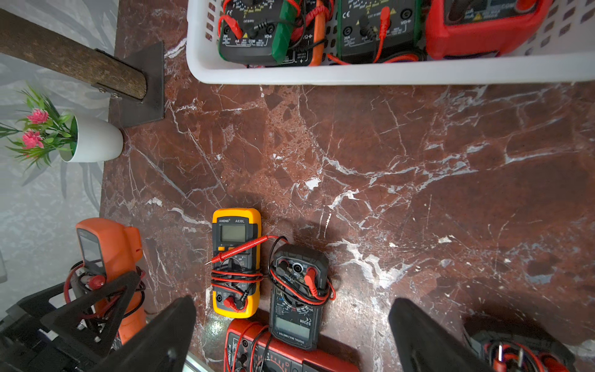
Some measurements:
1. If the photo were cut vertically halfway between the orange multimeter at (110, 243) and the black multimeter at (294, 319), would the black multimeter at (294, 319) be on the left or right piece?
Right
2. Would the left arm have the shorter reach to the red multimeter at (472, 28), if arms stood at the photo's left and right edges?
No
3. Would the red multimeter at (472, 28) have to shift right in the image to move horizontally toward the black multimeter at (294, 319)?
No
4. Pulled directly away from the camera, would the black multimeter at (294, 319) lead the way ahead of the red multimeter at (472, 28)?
Yes
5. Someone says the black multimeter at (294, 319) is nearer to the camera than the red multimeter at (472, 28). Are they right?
No
